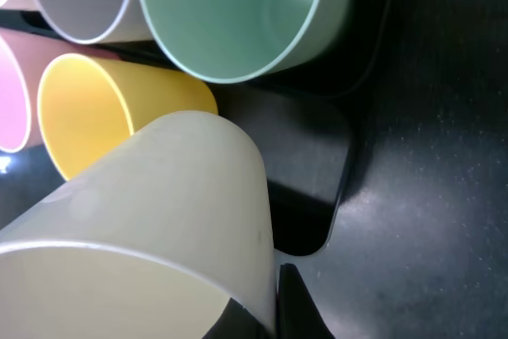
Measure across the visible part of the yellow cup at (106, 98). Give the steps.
Actual size ≈ 7.7 cm
Edge pixels: (41, 128), (169, 70)
Size in the image = √((169 − 41)² + (128 − 70)²) = 141 px
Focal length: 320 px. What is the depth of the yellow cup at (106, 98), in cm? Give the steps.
Distance = focal length × actual size ÷ size in the image = 320 × 7.7 ÷ 141 = 17.5 cm
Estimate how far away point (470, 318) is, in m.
0.181
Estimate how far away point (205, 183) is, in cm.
9.2
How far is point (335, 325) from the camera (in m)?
0.224
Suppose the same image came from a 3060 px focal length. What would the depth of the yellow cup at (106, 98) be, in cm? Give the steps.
Distance = focal length × actual size ÷ size in the image = 3060 × 7.7 ÷ 141 = 167.1 cm
